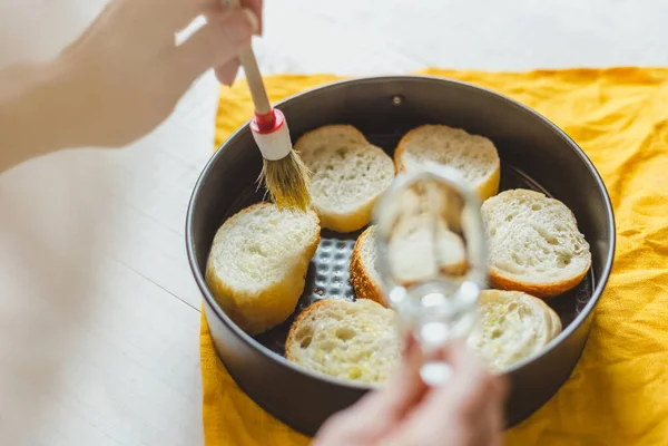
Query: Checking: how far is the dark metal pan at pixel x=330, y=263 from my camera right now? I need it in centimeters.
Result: 66.4 cm
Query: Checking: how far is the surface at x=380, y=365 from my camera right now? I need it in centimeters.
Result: 58.9 cm
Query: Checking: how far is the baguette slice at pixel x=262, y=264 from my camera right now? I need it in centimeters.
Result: 63.2 cm
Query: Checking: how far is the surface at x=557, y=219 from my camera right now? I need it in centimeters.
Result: 65.3 cm
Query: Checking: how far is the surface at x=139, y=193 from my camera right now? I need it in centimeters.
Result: 73.8 cm
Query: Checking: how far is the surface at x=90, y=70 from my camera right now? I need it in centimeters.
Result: 55.0 cm
